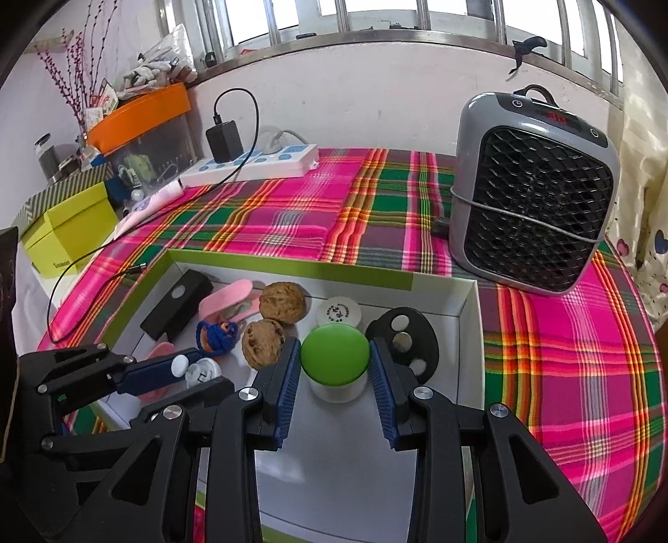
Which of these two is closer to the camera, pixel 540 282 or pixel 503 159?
pixel 503 159

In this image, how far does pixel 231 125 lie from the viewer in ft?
1.105

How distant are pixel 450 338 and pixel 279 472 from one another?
0.122 meters

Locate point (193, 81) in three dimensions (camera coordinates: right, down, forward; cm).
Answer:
(-31.4, -44.9, 38.5)

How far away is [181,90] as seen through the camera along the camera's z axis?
36.1 centimetres

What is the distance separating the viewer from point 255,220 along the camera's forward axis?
0.262m

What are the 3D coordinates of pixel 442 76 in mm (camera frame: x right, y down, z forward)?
(181, -335, 294)

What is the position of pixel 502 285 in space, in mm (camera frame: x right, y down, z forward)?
(125, 4, 161)

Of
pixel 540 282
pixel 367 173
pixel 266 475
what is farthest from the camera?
pixel 367 173

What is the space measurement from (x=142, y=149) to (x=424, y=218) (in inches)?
20.87

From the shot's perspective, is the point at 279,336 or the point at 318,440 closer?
the point at 318,440

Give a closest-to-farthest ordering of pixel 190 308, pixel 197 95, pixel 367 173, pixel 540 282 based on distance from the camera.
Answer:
pixel 540 282, pixel 190 308, pixel 367 173, pixel 197 95

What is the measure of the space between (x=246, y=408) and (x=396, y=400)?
0.048 meters

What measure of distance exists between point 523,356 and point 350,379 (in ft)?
0.369

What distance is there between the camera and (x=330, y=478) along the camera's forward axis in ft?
0.323

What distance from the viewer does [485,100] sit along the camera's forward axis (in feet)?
0.322

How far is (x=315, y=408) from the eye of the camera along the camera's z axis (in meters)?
0.126

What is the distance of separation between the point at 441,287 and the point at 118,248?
0.417 m

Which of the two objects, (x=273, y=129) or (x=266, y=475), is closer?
(x=266, y=475)

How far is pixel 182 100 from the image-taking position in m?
0.378

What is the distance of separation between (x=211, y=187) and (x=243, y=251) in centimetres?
21.6

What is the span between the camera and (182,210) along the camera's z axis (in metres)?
0.324

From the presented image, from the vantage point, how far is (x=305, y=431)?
117mm
